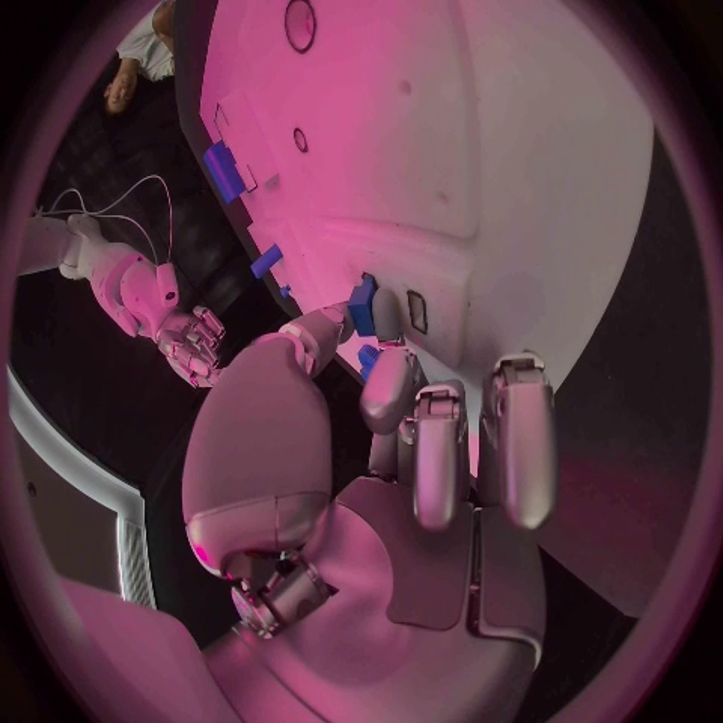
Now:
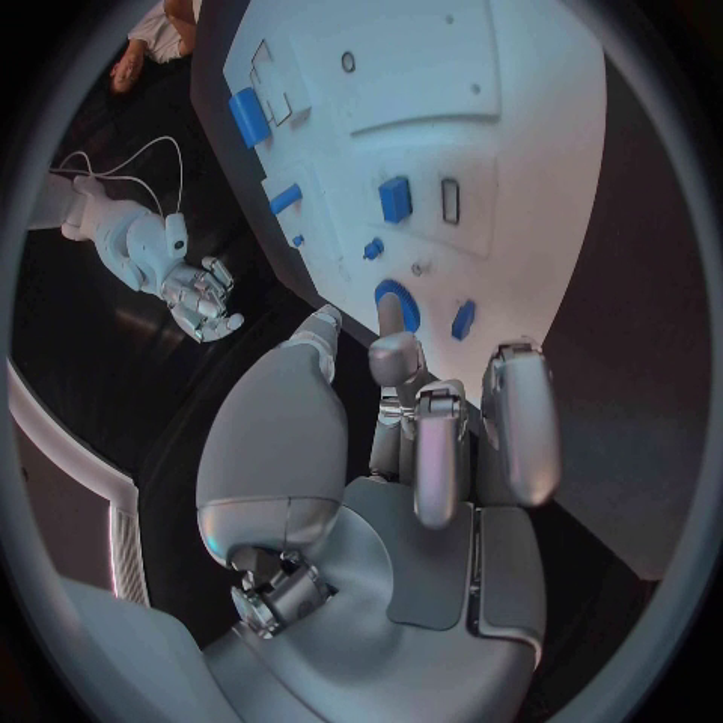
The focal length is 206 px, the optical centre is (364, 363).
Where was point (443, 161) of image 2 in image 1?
[408, 274]
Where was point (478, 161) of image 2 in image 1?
[445, 284]
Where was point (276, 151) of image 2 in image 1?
[257, 204]
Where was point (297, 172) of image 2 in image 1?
[276, 232]
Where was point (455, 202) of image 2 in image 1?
[422, 315]
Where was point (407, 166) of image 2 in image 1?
[372, 266]
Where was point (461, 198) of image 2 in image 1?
[428, 313]
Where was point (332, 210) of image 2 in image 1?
[312, 272]
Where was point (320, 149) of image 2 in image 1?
[294, 216]
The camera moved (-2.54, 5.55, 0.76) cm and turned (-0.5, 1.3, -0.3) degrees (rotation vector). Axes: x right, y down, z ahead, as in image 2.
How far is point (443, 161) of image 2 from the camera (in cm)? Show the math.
Same point in image 1: (408, 274)
Lens distortion: too large to triangulate
Estimated depth ≈ 9.1 cm
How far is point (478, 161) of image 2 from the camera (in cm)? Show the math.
Same point in image 1: (445, 284)
Lens distortion: too large to triangulate
Estimated depth ≈ 7.7 cm
